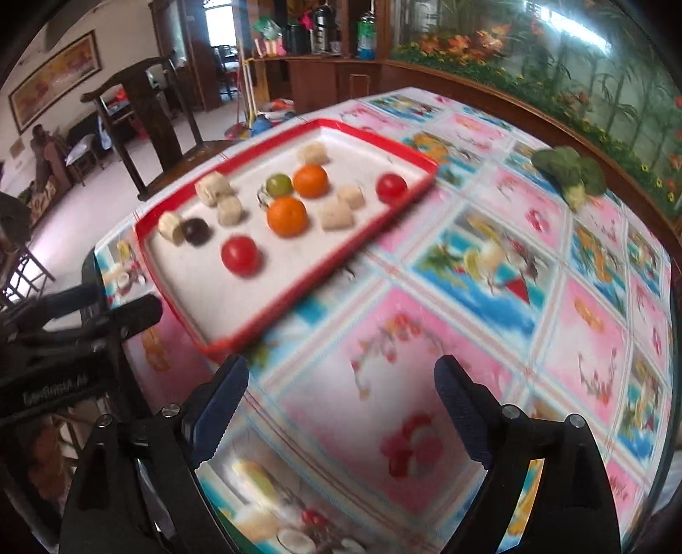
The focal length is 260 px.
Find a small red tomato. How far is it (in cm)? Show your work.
Pixel: (240, 255)
Edge pixels: (228, 270), (255, 243)
Size in the image = sqrt((255 - 228)^2 + (270 - 243)^2) = 38 px
Real size: about 2.9 cm
Distance from the camera = focal length * real size / size in the image = 260 * 2.9 / 38 = 19.8 cm
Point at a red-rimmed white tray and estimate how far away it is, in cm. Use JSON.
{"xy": [223, 310], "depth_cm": 19.0}
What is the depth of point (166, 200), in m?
0.239
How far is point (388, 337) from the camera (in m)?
0.180
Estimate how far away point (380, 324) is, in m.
0.186
